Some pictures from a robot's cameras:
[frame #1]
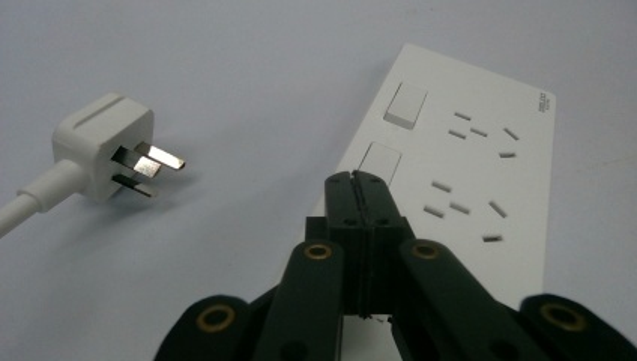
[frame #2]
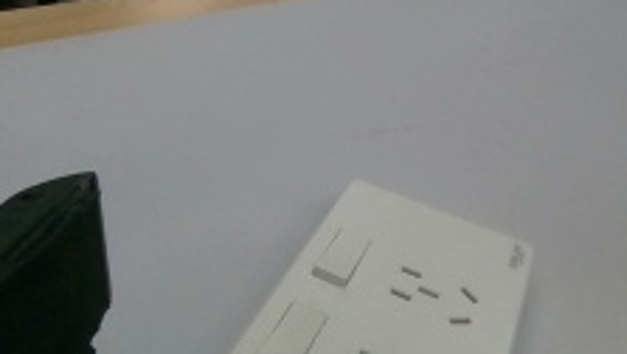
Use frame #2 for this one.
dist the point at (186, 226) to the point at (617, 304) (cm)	19.5
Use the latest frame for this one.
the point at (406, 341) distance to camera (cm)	21.3
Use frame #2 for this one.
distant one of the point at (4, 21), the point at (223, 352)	point at (4, 21)
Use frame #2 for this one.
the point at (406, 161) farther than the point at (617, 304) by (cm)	6.4
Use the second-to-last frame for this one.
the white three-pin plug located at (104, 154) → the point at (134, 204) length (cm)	3.7
